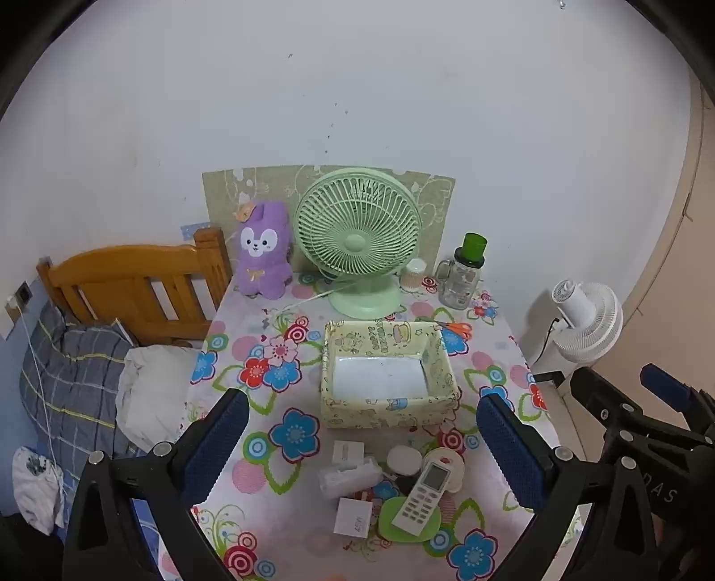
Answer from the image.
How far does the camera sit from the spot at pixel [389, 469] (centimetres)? 37.1 cm
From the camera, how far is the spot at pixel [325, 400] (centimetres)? 35.0 cm
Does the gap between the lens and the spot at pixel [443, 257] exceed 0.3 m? yes
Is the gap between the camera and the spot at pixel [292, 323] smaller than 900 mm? yes
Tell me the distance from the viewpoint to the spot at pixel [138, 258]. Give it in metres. 0.585 m
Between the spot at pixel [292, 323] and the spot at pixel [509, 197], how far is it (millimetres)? 629 mm
